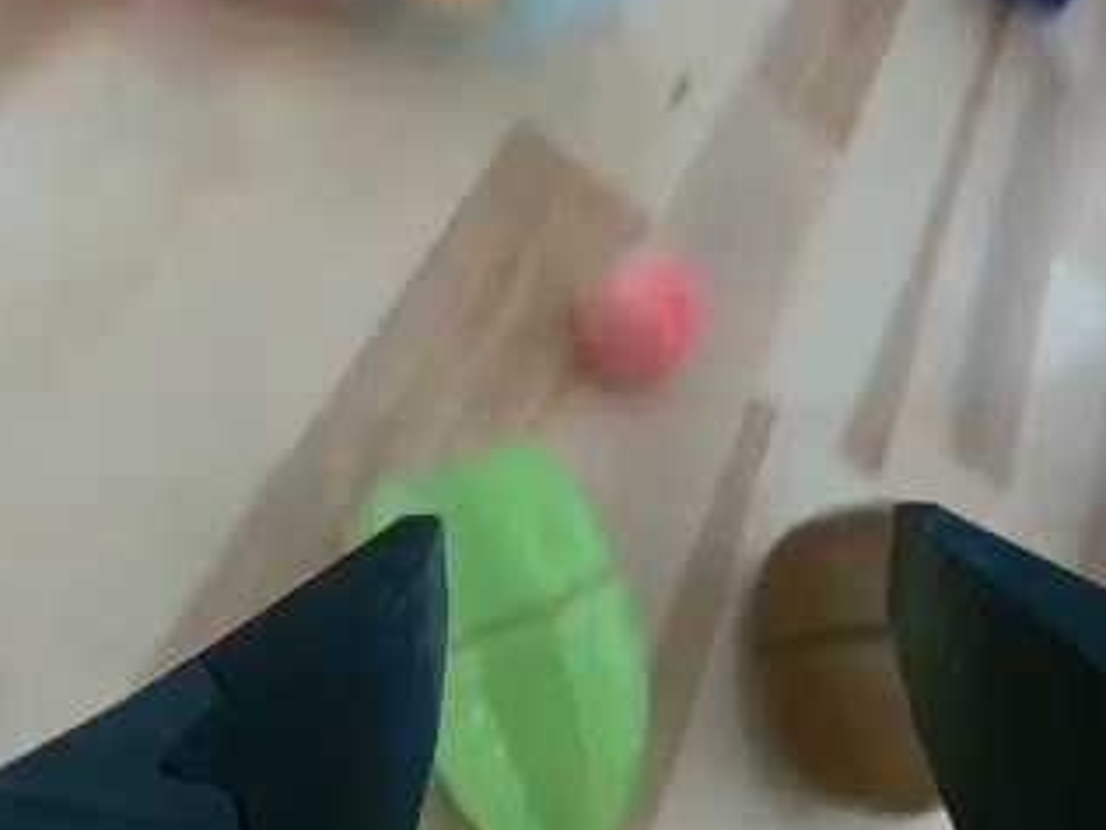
> How wide is the small red ball at [642, 302] from the gripper's point of view?
1.3 in
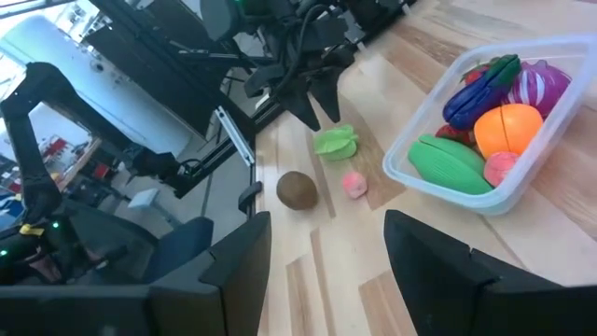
> How wide is the glossy purple toy eggplant from the gripper's point of view?
1.2 in
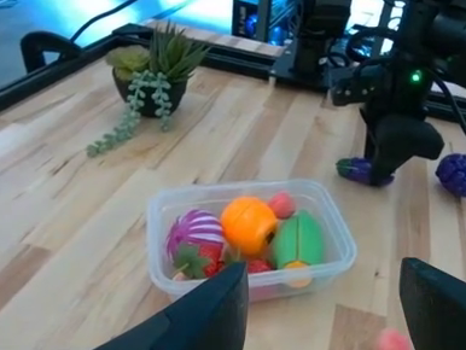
> How wide is the red toy strawberry at [198, 257] from the gripper's point of view?
1.0 in
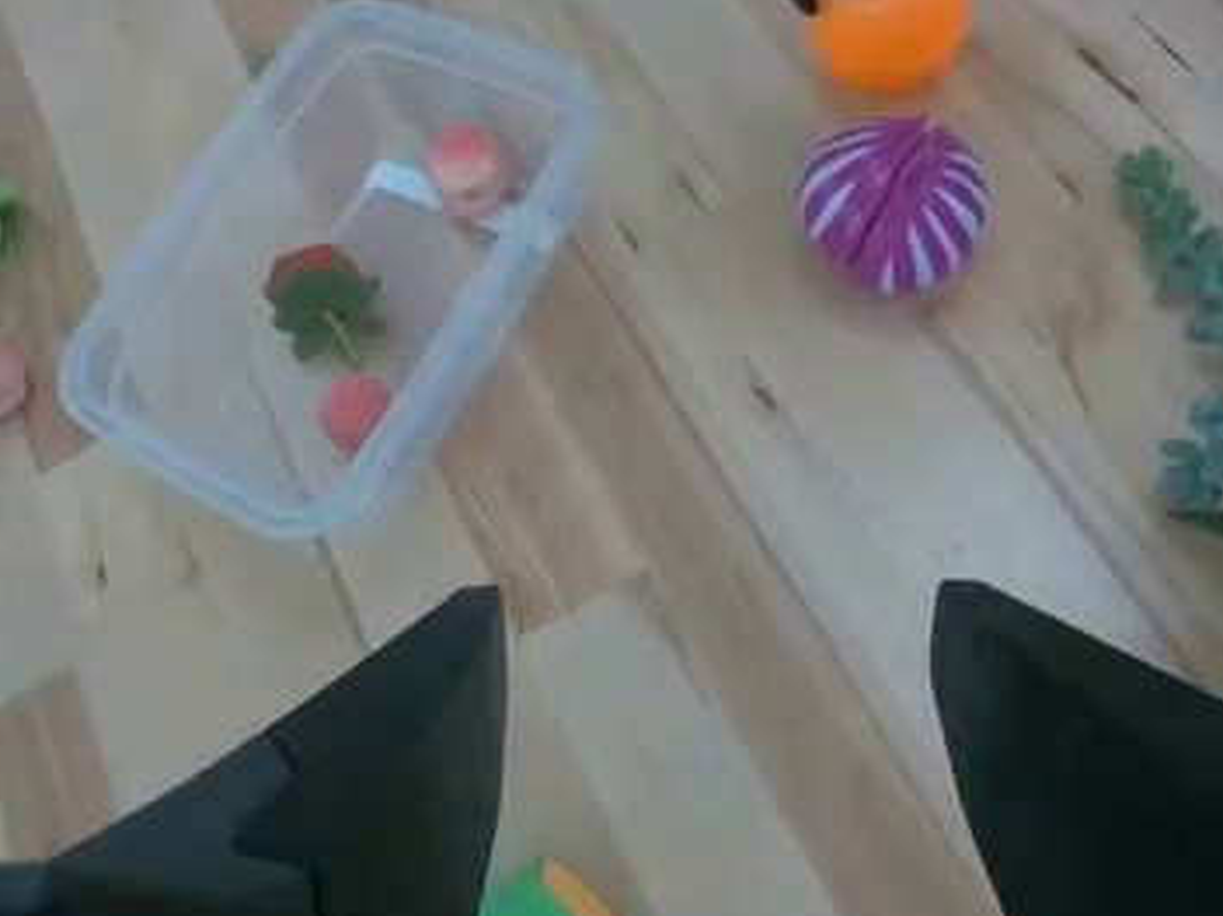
> How wide is the purple striped ball from the gripper's point of view?
2.1 in
